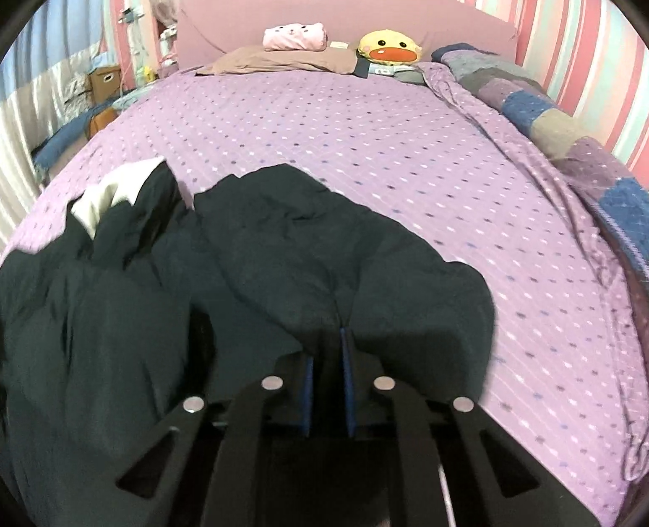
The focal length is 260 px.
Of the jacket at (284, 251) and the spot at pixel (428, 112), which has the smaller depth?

jacket at (284, 251)

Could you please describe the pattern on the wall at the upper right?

The wall has stripes in pink, white and pale green.

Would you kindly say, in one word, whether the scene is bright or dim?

Bright

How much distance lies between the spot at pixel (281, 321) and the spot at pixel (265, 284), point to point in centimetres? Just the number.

3.2

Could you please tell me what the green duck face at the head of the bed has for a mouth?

The duck face is actually yellow, and it has an orange bill.

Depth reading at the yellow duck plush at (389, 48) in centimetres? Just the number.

85.0

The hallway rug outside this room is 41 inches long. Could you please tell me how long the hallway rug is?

The hallway rug is 41 inches long.

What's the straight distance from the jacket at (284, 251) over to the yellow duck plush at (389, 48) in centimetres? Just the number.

122.1

